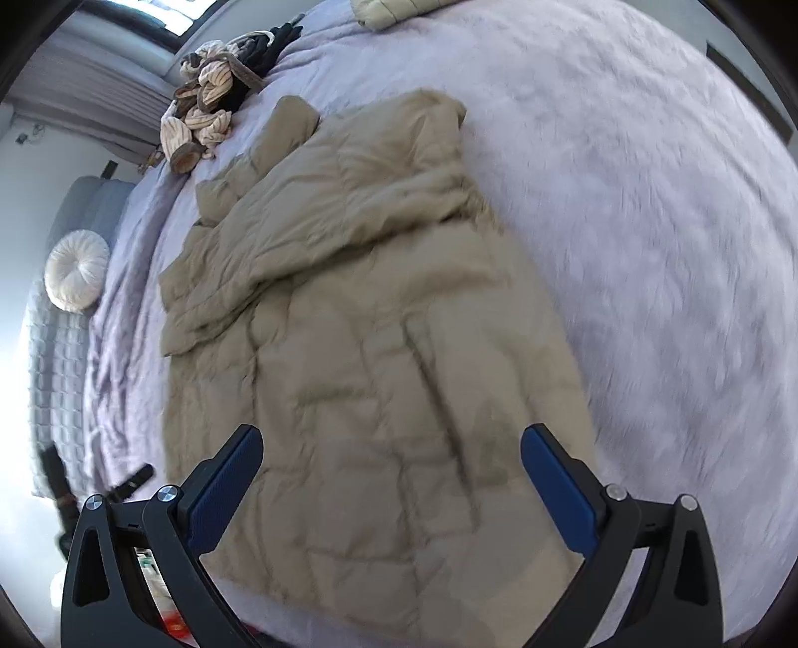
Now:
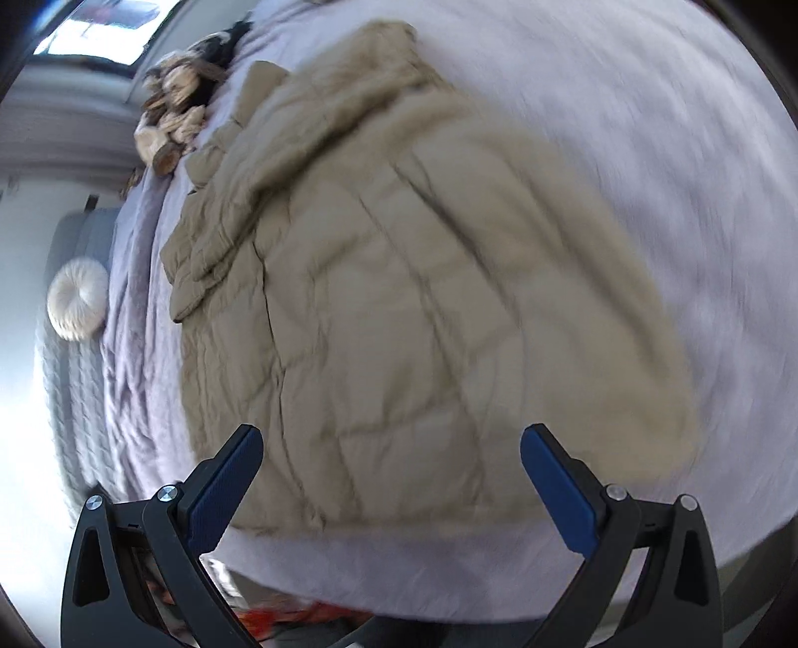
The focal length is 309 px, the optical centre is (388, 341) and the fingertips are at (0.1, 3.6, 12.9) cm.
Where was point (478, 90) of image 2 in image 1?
[516, 225]
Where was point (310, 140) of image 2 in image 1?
[321, 250]
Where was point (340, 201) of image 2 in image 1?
[341, 337]
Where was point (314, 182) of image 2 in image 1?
[319, 297]
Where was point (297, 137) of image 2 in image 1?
[307, 240]
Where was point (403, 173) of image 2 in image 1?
[411, 336]
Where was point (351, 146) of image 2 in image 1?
[364, 273]
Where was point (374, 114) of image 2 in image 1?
[397, 241]
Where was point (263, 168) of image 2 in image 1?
[266, 262]
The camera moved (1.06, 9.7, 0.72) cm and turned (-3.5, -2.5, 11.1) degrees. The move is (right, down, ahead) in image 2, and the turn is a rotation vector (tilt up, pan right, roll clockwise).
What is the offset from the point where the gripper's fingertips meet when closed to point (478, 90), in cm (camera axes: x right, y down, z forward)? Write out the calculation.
Match in image 1: (516, 225)
Lens distortion: too large to triangulate
Depth ≈ 17.8 cm
Right of the camera ≈ 7.2 cm
Down from the camera ≈ -20.1 cm
Offset = (right, down, depth) − fingertips = (7.2, -20.1, 17.8) − (0.1, 3.6, 12.9) = (7.1, -23.7, 4.9) cm
Between the fingers? no
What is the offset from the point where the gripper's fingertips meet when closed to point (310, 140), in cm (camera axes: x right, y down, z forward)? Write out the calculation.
Match in image 1: (321, 250)
Lens distortion: too large to triangulate
Depth ≈ 21.5 cm
Right of the camera ≈ -6.6 cm
Down from the camera ≈ -17.1 cm
Offset = (right, down, depth) − fingertips = (-6.6, -17.1, 21.5) − (0.1, 3.6, 12.9) = (-6.7, -20.7, 8.6) cm
Between the fingers? no
